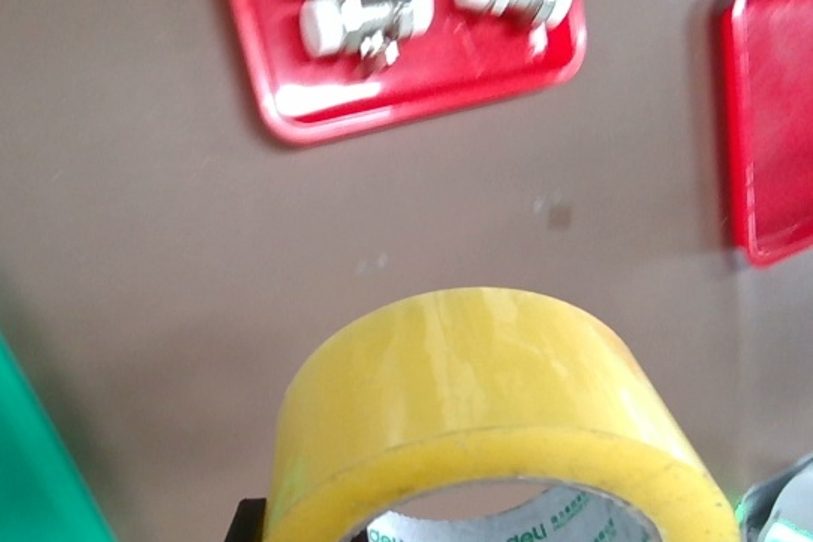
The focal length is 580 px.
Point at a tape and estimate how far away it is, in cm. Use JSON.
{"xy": [455, 388], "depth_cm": 11.6}
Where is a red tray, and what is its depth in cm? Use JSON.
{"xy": [472, 59], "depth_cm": 55.2}
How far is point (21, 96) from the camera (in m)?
0.416
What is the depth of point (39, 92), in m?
0.419
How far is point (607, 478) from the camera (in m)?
0.114
